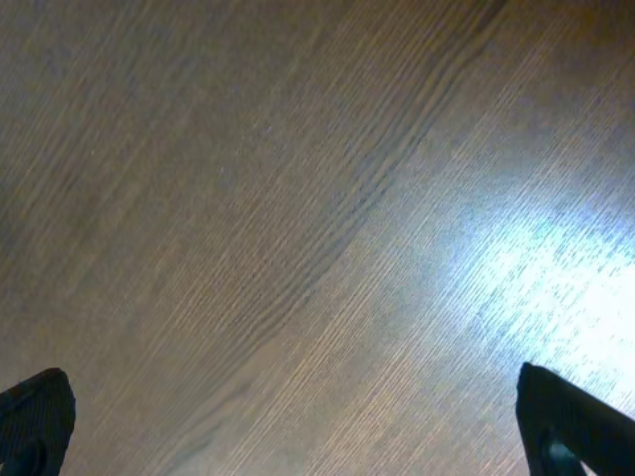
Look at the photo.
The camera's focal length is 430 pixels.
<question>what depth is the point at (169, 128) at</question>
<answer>Around 0.269 m</answer>
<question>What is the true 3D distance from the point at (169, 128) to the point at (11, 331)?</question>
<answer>Around 0.174 m</answer>
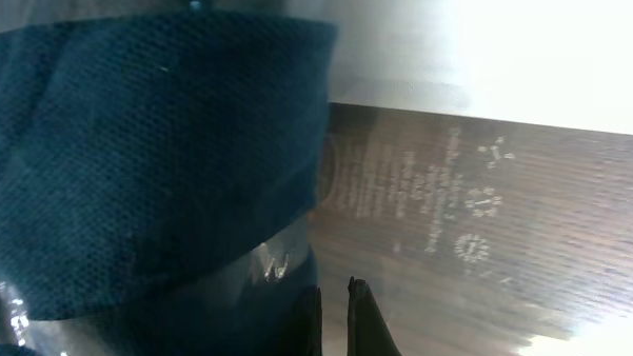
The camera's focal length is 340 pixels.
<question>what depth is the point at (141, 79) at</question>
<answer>Around 0.063 m</answer>
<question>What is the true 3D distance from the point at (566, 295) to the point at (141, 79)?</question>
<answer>Around 0.127 m</answer>
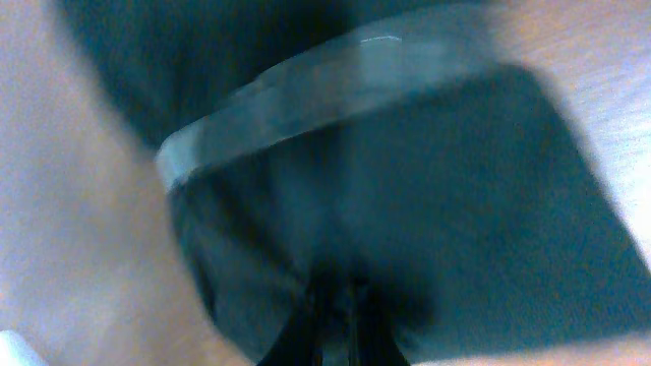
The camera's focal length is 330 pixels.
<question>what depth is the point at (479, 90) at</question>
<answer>Around 0.092 m</answer>
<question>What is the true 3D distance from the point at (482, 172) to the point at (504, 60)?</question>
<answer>Around 0.031 m</answer>
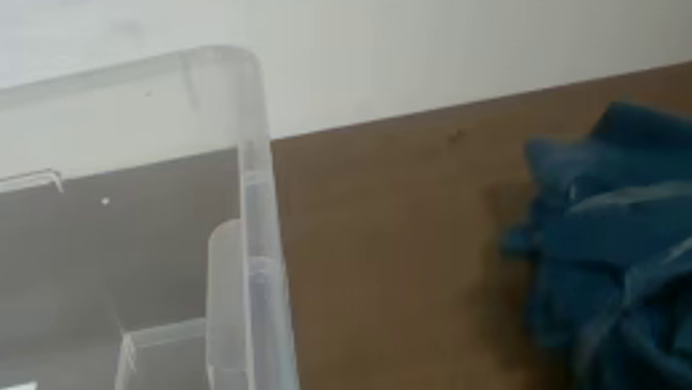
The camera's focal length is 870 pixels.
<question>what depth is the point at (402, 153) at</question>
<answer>Around 0.579 m</answer>
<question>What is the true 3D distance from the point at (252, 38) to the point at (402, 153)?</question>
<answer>Around 0.134 m</answer>
